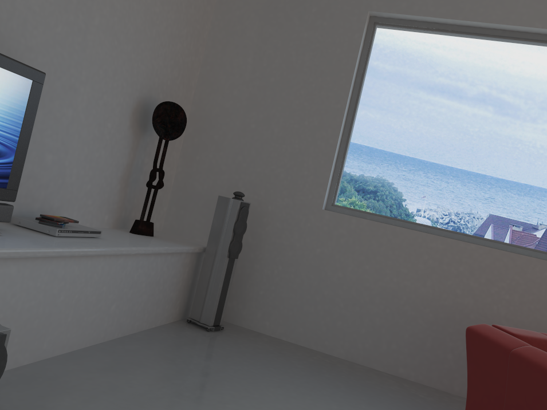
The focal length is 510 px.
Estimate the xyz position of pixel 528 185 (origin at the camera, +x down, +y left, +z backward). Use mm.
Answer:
(-160, -2069, -4081)

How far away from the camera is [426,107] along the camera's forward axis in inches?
172

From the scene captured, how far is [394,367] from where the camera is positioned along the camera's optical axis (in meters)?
4.17

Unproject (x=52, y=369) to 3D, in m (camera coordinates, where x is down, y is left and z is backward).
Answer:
(0.89, 1.19, -2.76)

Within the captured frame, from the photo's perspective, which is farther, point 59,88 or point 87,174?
point 87,174

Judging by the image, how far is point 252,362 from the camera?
366cm

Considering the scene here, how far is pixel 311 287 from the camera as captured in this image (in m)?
4.44

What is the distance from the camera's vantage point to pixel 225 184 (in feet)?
15.6

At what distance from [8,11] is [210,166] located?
2277mm

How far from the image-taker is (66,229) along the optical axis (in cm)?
312

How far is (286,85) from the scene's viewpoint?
4652mm

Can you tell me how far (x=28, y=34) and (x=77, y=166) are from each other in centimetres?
97

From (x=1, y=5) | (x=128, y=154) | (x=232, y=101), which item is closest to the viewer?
(x=1, y=5)

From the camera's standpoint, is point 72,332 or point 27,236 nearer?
point 27,236

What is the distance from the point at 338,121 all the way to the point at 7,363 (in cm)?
309

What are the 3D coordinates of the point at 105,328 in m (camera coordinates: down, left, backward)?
(0.81, 1.10, -3.35)

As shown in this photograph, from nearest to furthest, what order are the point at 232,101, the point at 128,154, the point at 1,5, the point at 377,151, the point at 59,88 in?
1. the point at 1,5
2. the point at 59,88
3. the point at 128,154
4. the point at 377,151
5. the point at 232,101

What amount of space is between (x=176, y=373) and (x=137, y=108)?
7.08 feet

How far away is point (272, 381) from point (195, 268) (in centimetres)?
140

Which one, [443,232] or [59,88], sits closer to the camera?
[59,88]

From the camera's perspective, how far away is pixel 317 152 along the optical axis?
4514 mm

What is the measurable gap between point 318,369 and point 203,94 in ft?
8.98

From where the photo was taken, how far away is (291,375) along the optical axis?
11.7 ft
